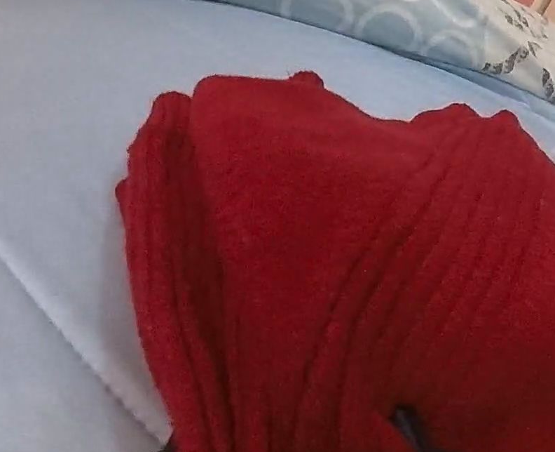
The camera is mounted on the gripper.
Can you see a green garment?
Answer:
no
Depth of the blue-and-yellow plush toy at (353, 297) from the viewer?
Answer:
not in frame
Where in the image do you see a red garment, and how far from the camera (in mm)?
Answer:
(351, 292), 112 millimeters
Which object, the surface at (236, 179) or the surface at (418, 440), has more distance to the camera?
Answer:
the surface at (236, 179)
